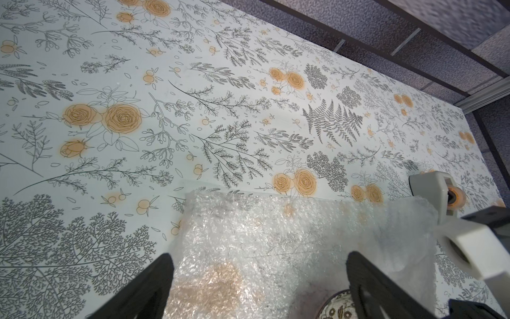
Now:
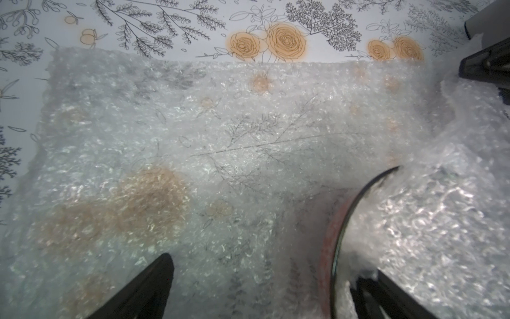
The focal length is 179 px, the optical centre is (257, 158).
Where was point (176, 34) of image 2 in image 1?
[245, 172]
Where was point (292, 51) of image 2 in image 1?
[308, 189]
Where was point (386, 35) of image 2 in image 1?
[362, 182]
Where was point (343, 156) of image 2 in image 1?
[330, 267]
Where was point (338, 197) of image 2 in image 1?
[325, 295]
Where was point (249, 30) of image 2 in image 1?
[285, 172]
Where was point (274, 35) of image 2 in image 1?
[298, 177]
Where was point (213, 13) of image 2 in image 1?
[266, 159]
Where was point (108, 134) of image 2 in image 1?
[206, 239]
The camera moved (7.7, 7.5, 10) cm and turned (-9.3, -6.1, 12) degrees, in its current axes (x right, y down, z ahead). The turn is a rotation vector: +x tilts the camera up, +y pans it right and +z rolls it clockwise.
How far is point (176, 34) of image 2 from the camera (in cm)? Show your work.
Match in image 1: (245, 172)
Lens distortion: small, but non-square pixels can throw off triangulation
Estimated depth ≈ 15.0 cm
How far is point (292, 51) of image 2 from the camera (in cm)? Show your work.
Match in image 1: (308, 189)
Lens distortion: small, but non-square pixels can throw off triangulation
Estimated depth ≈ 16.9 cm
